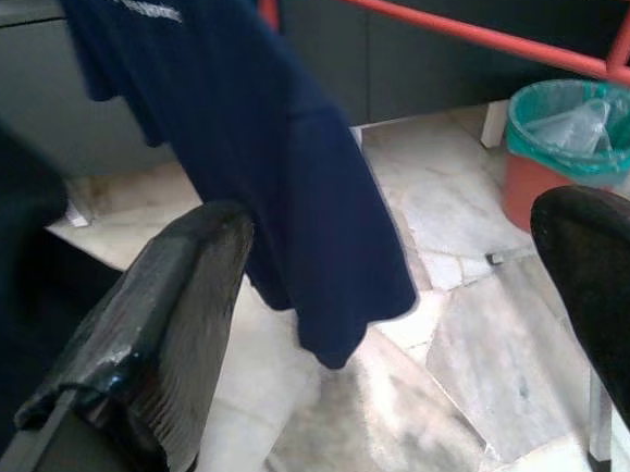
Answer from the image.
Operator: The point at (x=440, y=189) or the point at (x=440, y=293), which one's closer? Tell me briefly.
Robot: The point at (x=440, y=293), it seems.
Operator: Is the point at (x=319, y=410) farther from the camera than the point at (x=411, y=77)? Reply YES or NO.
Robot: NO
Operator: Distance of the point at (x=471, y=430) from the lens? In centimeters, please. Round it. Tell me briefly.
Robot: 71 centimeters, roughly.
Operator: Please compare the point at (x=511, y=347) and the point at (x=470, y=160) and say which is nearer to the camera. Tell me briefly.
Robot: The point at (x=511, y=347), it seems.
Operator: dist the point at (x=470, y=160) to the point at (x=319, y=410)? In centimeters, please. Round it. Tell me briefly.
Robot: Around 72 centimeters, point to point.
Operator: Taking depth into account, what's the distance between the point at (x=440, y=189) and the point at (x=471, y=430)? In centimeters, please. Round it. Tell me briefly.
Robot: Around 54 centimeters, point to point.
